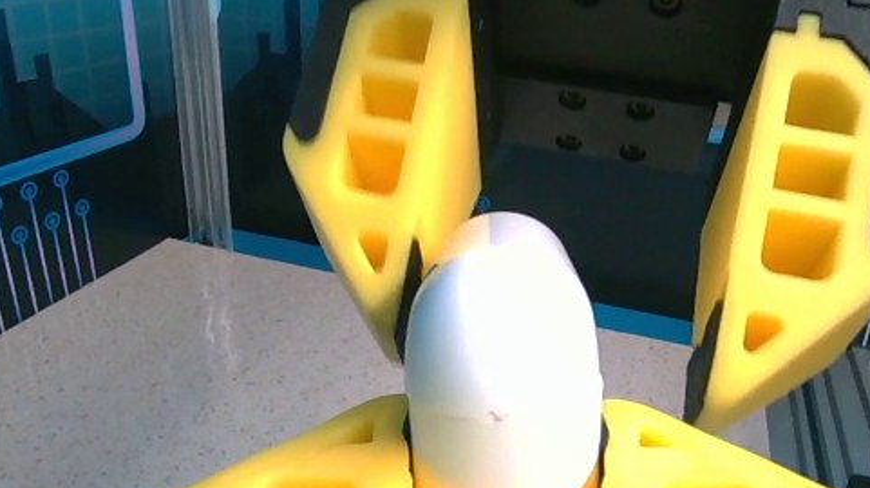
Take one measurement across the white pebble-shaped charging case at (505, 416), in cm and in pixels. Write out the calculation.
Actual size: about 2.0 cm
Opposite edges: (410, 424), (601, 410)
Size in pixels = sqrt((601 - 410)^2 + (424 - 410)^2) = 192 px
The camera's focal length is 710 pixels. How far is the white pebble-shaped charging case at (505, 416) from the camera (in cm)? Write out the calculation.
Depth = focal length * actual size / size in pixels = 710 * 2.0 / 192 = 7.4 cm
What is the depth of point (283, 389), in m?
0.613
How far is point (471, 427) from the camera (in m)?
0.069
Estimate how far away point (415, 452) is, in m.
0.076
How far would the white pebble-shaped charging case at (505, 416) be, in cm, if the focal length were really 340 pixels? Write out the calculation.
Depth = focal length * actual size / size in pixels = 340 * 2.0 / 192 = 3.5 cm
